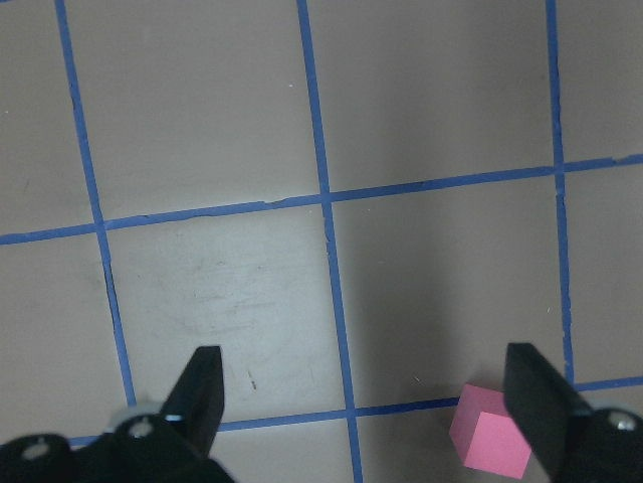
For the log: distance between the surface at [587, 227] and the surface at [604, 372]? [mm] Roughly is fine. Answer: 161 mm
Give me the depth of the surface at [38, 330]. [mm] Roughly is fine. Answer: 510 mm
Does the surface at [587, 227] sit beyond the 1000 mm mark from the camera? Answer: no
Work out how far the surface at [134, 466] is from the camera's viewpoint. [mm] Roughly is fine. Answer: 87 mm
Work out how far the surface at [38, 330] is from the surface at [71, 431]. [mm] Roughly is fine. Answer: 120 mm
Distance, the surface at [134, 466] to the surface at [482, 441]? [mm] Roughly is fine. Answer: 438 mm
